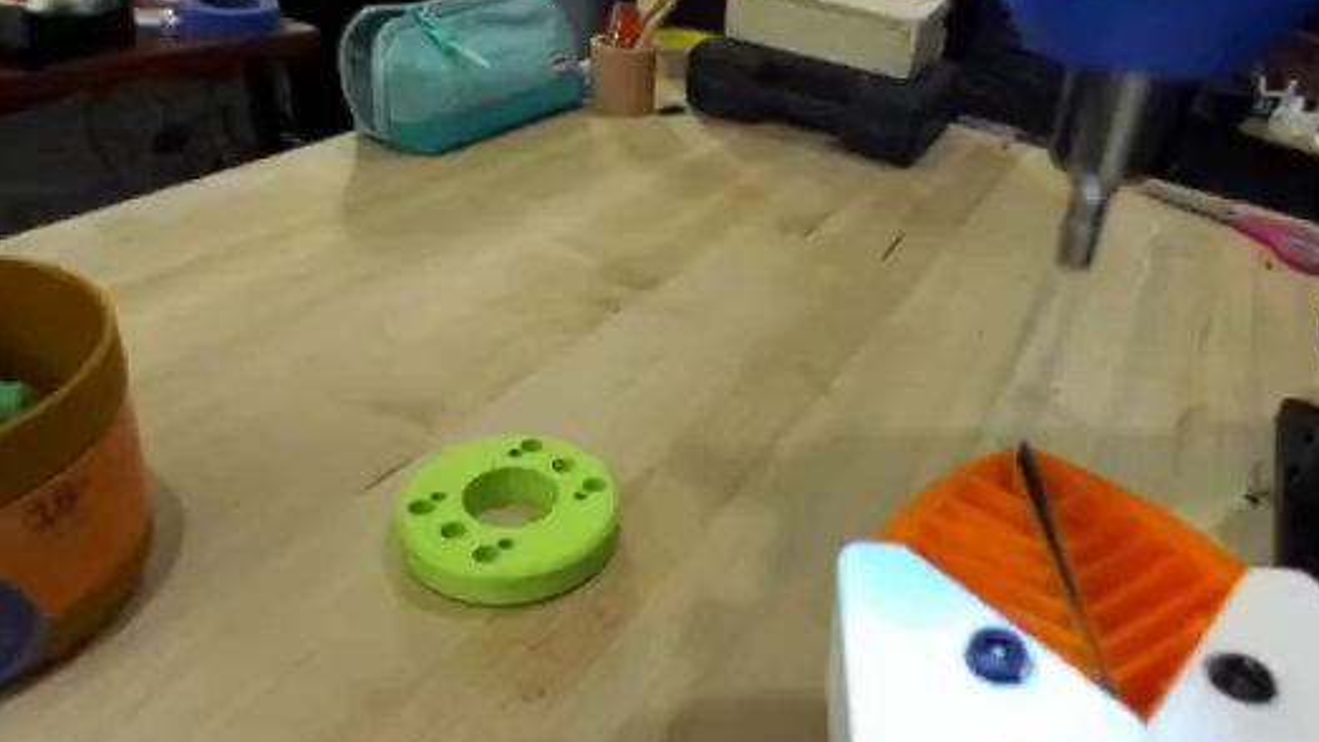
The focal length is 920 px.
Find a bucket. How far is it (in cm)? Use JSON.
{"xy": [51, 473], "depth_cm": 26.9}
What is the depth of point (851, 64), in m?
0.830
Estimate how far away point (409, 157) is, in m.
0.670
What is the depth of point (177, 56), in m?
1.161
